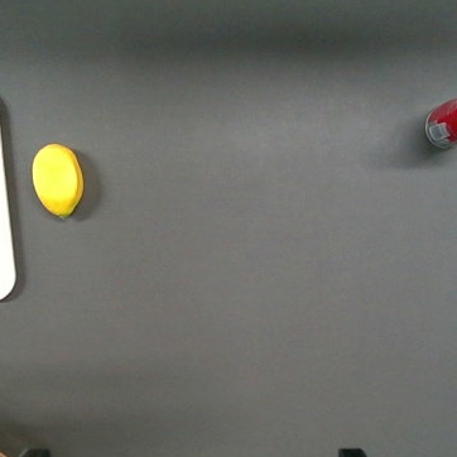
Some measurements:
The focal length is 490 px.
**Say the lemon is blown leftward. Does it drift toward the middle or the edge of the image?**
the edge

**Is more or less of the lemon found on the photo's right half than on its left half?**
less

